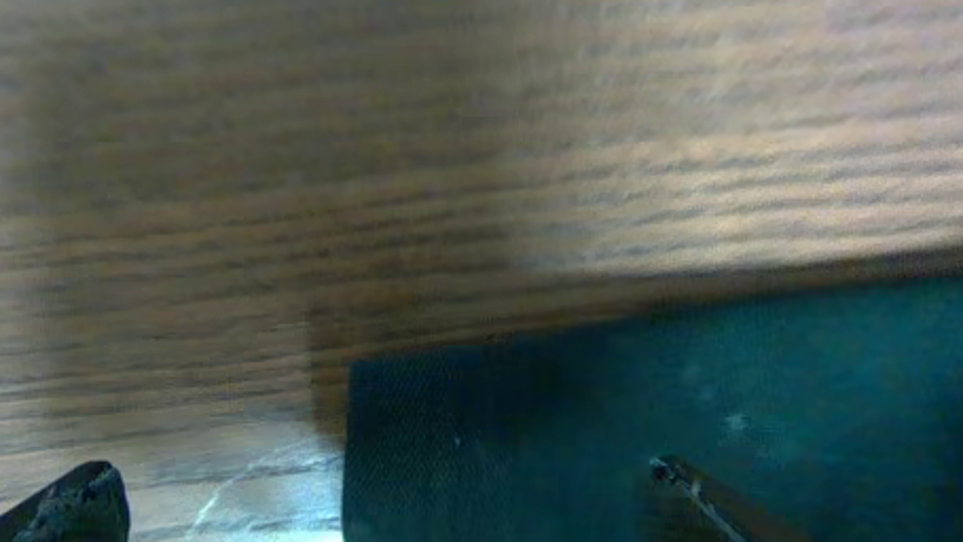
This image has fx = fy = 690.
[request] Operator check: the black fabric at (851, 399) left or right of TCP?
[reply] right
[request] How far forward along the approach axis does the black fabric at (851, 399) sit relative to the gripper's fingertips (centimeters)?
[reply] 4.0 centimeters
